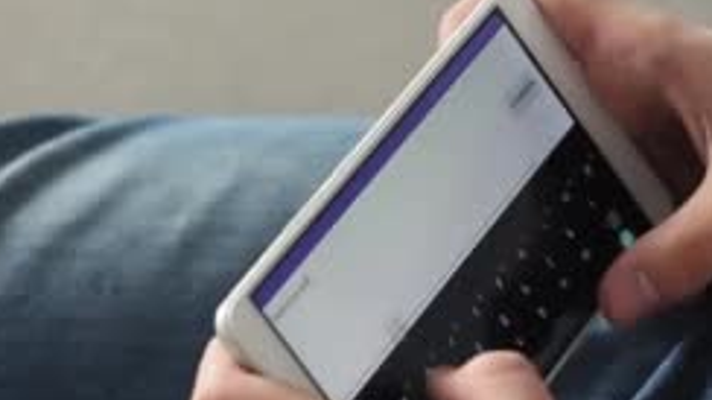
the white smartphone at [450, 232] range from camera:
0.72 m
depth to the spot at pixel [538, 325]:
0.75 m
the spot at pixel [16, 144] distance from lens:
0.85 m
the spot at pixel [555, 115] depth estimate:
0.75 m
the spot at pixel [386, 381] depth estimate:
0.70 m
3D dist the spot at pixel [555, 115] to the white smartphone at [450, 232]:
0.06 m
